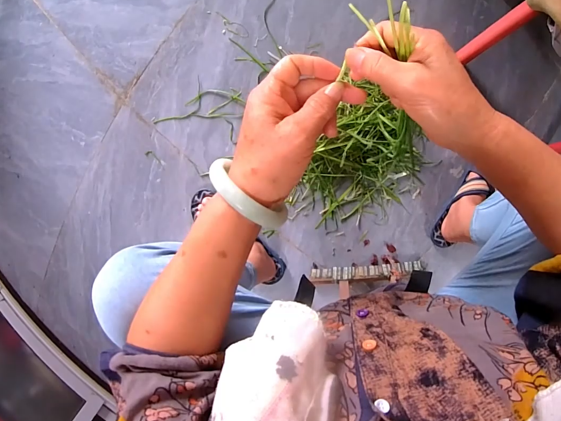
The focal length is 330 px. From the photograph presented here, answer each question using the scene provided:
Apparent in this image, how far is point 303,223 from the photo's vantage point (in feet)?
2.422

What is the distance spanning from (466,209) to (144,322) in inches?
23.58

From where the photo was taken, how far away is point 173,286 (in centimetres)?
26.3

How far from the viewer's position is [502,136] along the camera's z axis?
7.80 inches

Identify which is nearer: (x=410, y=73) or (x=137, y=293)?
(x=410, y=73)

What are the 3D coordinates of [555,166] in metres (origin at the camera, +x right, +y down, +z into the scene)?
(0.218, -0.027, 0.193)

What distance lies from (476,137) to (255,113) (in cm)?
16.8

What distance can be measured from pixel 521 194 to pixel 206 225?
10.06 inches

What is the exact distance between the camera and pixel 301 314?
0.232 metres

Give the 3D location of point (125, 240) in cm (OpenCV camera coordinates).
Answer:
(-41.2, 8.9, 80.3)

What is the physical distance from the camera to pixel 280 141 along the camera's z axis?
233 mm

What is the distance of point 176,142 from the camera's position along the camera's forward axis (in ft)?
2.374

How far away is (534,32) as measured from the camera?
52.4cm

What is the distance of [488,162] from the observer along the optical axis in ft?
0.714

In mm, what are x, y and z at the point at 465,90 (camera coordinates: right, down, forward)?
(130, -83, 194)

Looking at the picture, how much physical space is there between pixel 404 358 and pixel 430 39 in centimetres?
24.2

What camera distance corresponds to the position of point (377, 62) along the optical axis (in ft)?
0.708

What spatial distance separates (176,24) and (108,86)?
0.772 ft

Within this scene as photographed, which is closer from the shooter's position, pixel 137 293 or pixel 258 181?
pixel 258 181

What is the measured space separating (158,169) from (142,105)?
0.159 m
